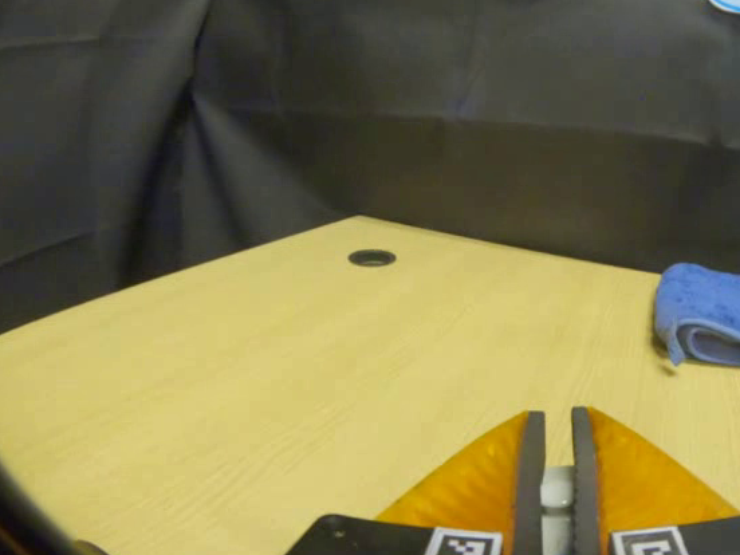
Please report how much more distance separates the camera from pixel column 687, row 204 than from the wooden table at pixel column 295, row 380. 11.5 cm
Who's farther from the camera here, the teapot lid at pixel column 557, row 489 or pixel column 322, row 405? pixel column 322, row 405
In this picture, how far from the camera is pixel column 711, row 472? 17.3 cm
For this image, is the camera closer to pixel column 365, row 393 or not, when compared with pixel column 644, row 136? yes
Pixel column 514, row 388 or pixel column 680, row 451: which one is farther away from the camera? pixel column 514, row 388
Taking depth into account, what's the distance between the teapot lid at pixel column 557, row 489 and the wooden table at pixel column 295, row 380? 24.3 cm
